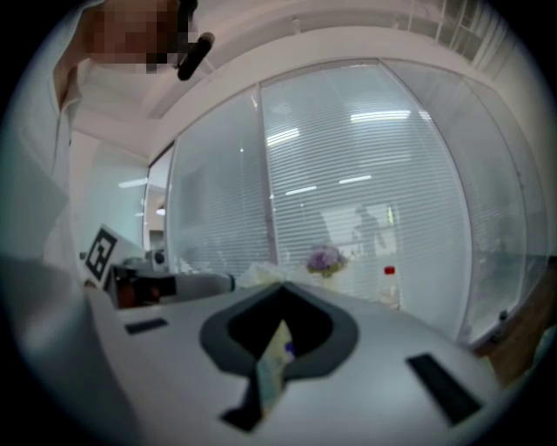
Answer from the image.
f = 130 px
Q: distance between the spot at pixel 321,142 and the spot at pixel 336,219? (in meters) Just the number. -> 0.414
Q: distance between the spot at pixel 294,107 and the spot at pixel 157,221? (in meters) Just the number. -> 4.141
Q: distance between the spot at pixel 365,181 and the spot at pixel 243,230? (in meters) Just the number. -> 0.674
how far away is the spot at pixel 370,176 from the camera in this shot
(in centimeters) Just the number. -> 52.2
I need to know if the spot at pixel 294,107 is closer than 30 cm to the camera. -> Nope
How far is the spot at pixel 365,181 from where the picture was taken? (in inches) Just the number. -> 20.8
